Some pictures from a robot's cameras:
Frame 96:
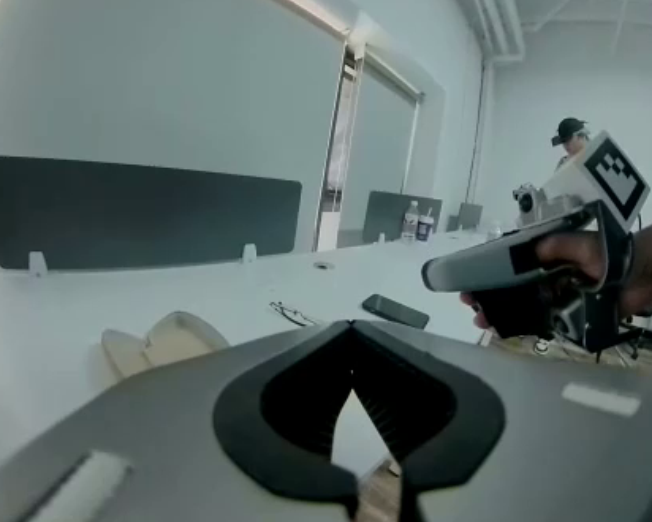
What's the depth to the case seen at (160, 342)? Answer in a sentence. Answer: The distance from the camera to the case seen at (160, 342) is 13.3 inches.
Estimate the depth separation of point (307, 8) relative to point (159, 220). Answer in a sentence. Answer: In this image, point (307, 8) is behind point (159, 220) by roughly 5.2 inches.
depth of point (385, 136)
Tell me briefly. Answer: The depth of point (385, 136) is 50.3 inches.
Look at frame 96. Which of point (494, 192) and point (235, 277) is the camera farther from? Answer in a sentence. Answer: Given point (494, 192) and point (235, 277), the farther one from the lens is point (494, 192).
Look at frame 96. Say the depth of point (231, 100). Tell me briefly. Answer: In camera coordinates, point (231, 100) has a depth of 25.8 inches.
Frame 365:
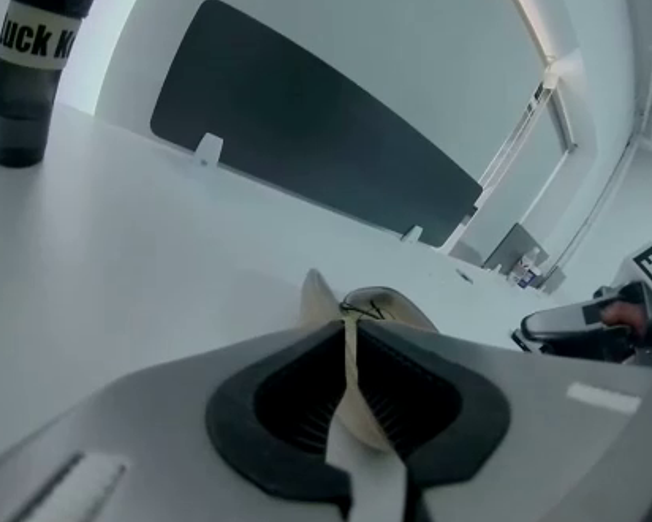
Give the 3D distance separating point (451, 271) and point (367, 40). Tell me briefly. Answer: The Euclidean distance from point (451, 271) to point (367, 40) measures 26.6 inches.
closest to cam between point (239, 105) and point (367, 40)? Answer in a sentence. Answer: Between point (367, 40) and point (239, 105), the nearer to the camera turns out to be point (239, 105).
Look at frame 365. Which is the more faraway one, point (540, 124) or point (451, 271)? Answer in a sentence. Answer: Measured from the camera, the farther of point (540, 124) and point (451, 271) is point (540, 124).
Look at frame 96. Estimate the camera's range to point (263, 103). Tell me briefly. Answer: The photo places point (263, 103) at a depth of 28.7 inches.
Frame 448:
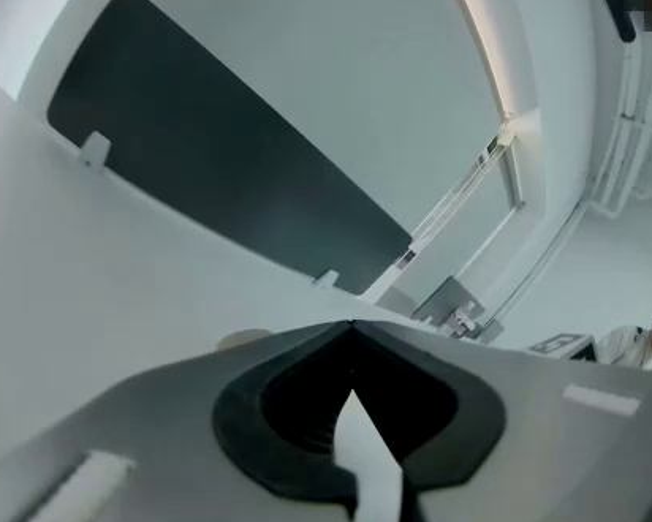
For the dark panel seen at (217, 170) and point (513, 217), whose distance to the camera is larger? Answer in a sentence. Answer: Of the dark panel seen at (217, 170) and point (513, 217), the more distant from the viewpoint is point (513, 217).
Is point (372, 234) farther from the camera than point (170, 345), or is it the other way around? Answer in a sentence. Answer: Between point (372, 234) and point (170, 345), the more distant from the lens is point (372, 234).
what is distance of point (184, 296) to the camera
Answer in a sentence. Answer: Relative to the camera, point (184, 296) sits at a depth of 11.8 inches.
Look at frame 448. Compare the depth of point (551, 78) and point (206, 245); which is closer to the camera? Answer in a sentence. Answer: Of point (551, 78) and point (206, 245), the camera is closer to point (206, 245).
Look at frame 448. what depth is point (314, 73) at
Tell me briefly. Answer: The distance from the camera to point (314, 73) is 17.6 inches.
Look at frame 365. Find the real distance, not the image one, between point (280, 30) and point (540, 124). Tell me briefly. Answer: Straight-line distance, point (280, 30) to point (540, 124): 51.2 inches.
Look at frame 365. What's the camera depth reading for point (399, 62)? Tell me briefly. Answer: Point (399, 62) is at a depth of 18.5 inches.
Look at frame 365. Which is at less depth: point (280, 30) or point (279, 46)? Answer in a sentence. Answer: Of point (279, 46) and point (280, 30), the one nearer the lens is point (279, 46).
